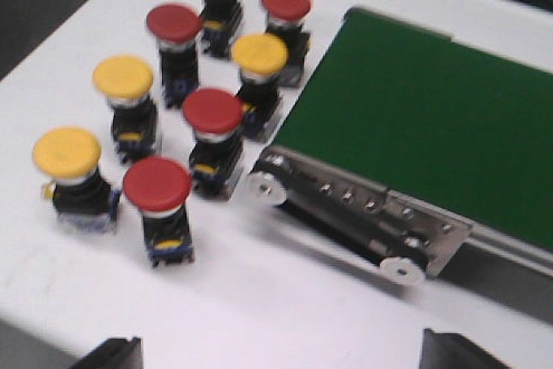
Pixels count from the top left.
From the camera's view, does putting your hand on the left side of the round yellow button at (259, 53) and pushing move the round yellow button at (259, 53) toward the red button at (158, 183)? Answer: no
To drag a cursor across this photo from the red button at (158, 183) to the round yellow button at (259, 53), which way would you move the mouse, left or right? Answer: right
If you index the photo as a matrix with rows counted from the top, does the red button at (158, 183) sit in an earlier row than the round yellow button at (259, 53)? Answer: no
